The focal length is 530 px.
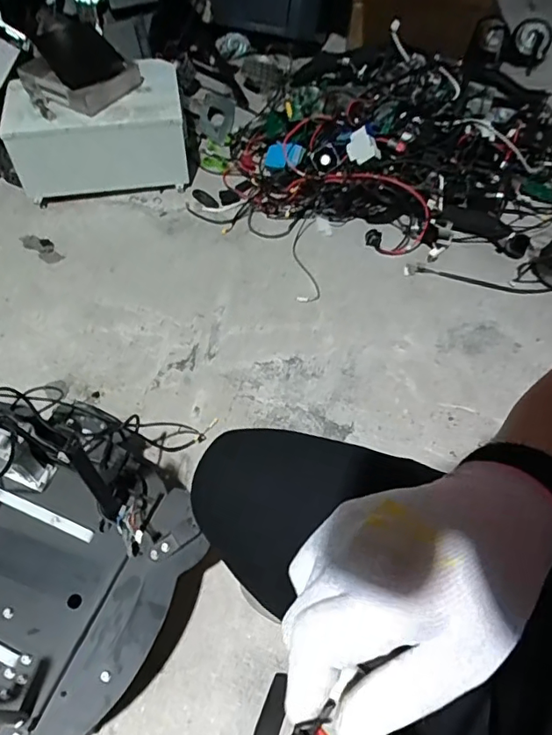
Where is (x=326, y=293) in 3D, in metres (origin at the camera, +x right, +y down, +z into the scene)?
(0.112, -0.167, 1.217)

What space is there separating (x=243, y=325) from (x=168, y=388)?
0.717ft

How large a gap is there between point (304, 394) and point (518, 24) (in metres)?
1.328

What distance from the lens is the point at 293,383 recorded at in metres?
1.120

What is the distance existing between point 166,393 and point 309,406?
30.0 centimetres

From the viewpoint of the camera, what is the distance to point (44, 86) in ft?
4.104

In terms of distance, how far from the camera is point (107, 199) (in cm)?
135.7

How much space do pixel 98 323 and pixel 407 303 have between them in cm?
70.6

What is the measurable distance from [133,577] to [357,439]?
51.0cm

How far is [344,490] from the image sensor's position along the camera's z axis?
0.477 meters

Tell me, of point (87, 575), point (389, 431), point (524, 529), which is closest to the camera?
point (524, 529)

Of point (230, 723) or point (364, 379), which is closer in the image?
point (230, 723)

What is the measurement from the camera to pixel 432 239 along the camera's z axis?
4.209 ft

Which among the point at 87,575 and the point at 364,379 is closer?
the point at 87,575

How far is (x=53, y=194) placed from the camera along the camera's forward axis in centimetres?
135.3

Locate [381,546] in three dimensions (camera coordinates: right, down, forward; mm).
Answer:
(44, 75, 220)

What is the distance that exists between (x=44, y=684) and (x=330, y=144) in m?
1.205

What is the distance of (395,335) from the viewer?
3.848 ft

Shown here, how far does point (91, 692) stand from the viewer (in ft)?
2.163

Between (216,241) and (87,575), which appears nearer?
(87,575)

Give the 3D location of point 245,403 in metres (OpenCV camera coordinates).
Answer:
(-0.064, 0.075, 1.101)

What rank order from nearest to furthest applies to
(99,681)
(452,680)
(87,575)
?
(452,680) < (99,681) < (87,575)

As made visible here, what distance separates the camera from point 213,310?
3.957 ft
